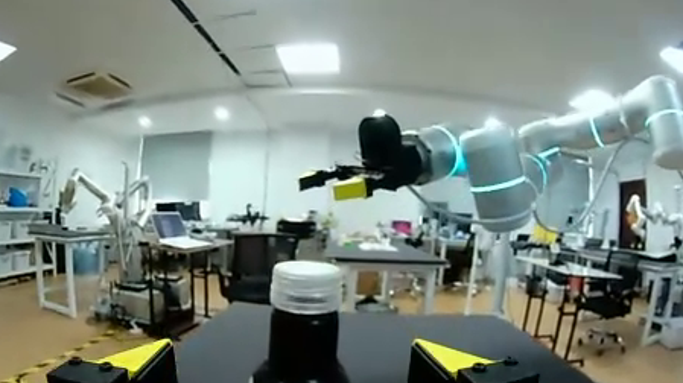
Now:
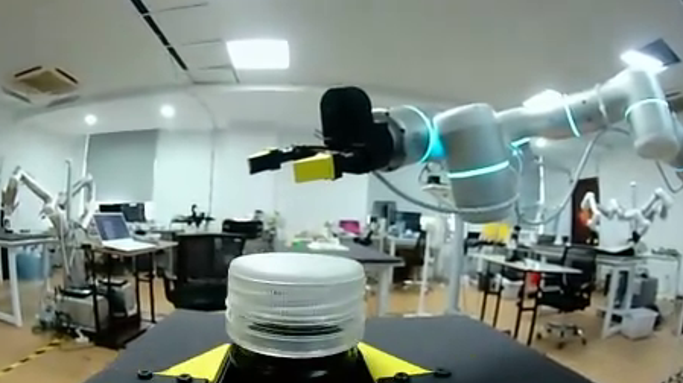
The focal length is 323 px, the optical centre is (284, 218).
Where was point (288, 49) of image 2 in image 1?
[337, 53]
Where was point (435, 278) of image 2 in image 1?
[484, 280]
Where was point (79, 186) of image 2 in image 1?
[136, 186]
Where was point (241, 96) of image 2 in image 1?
[293, 98]
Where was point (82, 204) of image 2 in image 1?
[138, 203]
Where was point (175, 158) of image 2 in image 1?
[230, 158]
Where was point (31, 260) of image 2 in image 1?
[86, 256]
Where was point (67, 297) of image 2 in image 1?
[123, 290]
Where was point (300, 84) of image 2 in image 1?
[351, 86]
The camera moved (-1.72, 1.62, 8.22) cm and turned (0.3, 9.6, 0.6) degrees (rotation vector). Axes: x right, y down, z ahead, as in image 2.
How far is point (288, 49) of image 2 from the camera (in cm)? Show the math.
In image 1: (337, 53)
Lens distortion: too large to triangulate
Estimated depth ≈ 240.8 cm
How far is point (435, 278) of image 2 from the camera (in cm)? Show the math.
In image 1: (484, 280)
Lens distortion: too large to triangulate
Estimated depth ≈ 408.5 cm
